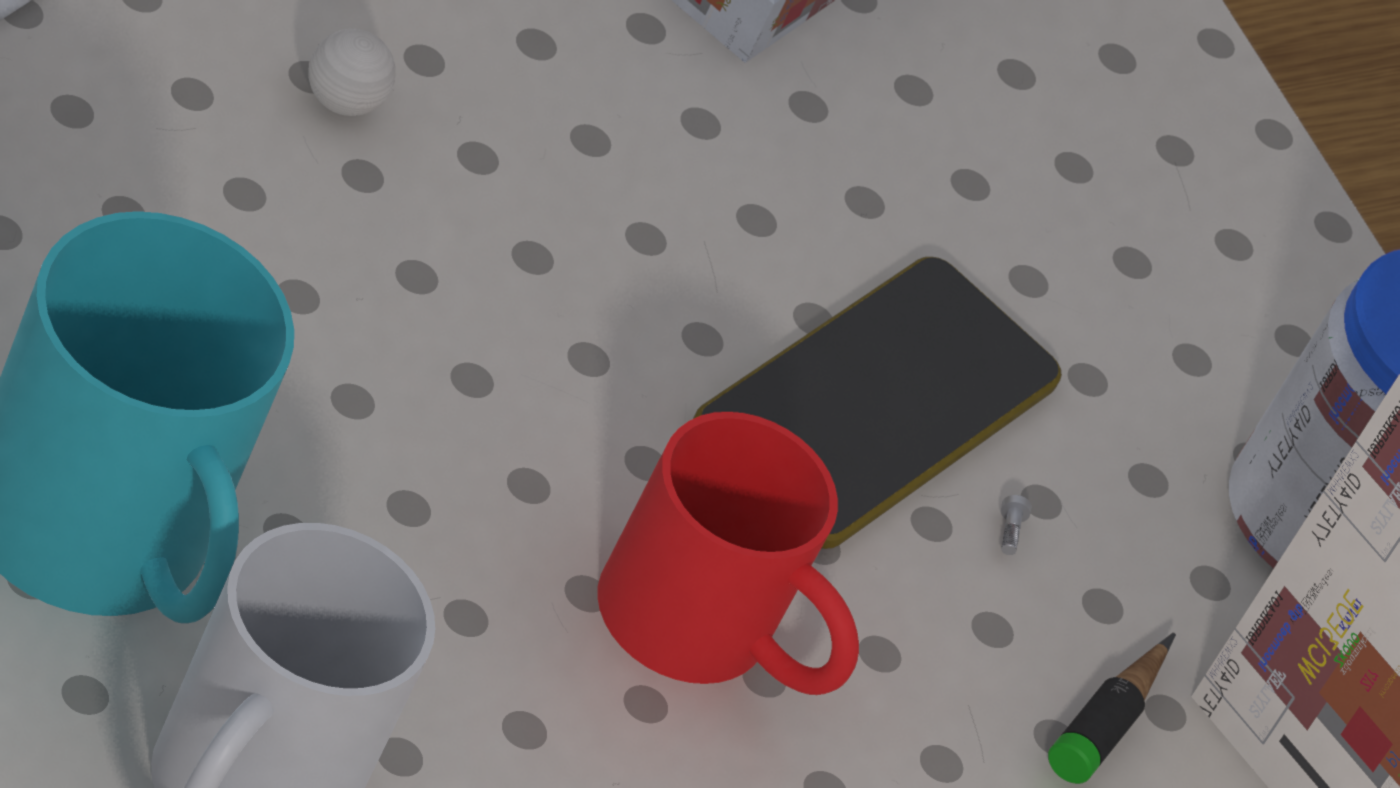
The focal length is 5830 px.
range to the mug near 114,459 = 2.0 metres
measured depth of the phone near 898,387 = 2.2 metres
distance from camera to pixel 1247,468 = 2.2 metres
viewer distance to pixel 867,753 = 2.1 metres
pixel 267,248 distance to camera = 2.2 metres
distance from the mug near 114,459 to the phone near 898,387 = 0.4 metres
the marker near 1106,717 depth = 2.2 metres
measured distance the marker near 1106,717 to pixel 137,240 = 0.4 metres
